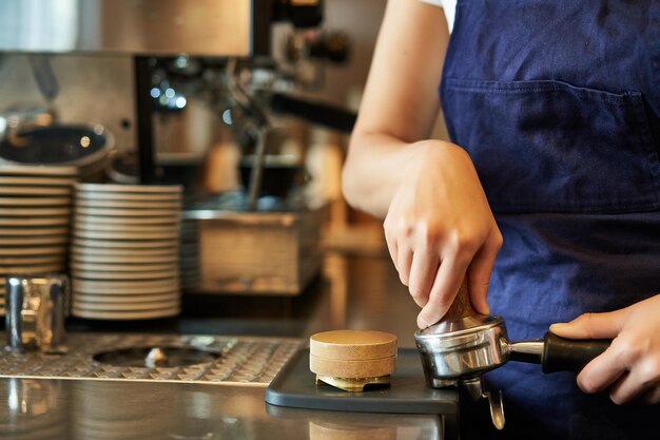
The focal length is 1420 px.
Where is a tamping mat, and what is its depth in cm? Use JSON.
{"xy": [365, 401], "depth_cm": 114.0}
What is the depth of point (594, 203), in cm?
130.3
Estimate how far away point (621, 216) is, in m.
1.29
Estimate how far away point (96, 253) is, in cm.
161.3
